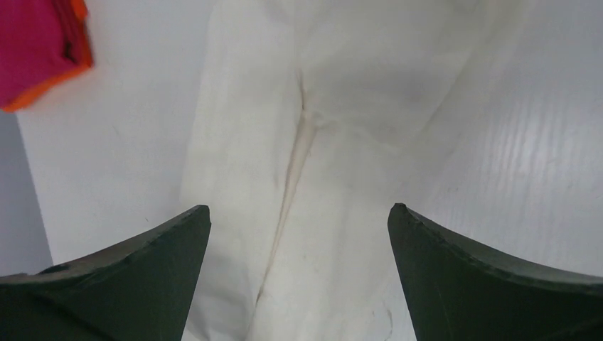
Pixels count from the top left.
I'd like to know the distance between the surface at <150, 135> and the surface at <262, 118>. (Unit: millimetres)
161
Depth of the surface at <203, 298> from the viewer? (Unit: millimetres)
382
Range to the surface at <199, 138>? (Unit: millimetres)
330
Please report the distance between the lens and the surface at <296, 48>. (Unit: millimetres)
260
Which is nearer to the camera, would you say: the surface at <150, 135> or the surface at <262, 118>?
surface at <262, 118>
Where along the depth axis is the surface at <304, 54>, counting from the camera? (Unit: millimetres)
258
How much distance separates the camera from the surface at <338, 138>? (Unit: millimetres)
260
